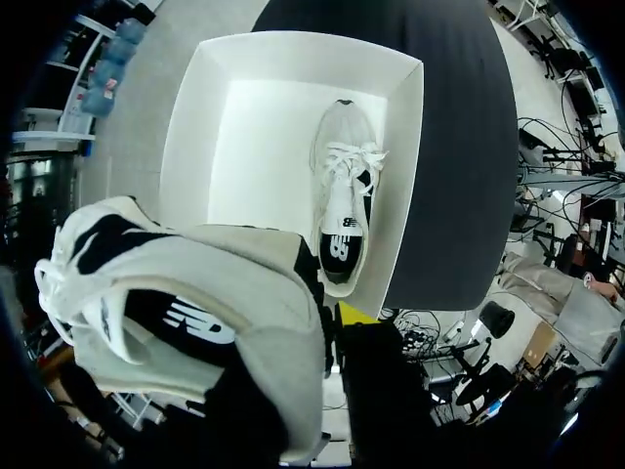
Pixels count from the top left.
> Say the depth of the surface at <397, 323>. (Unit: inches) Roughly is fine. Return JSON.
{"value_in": 50}
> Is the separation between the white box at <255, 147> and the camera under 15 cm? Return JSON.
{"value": false}
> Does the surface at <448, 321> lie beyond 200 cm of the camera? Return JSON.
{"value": false}
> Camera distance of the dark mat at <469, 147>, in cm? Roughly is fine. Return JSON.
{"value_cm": 32}
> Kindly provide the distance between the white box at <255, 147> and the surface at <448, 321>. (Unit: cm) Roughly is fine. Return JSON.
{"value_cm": 172}
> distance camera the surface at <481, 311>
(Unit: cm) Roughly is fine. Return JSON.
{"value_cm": 125}
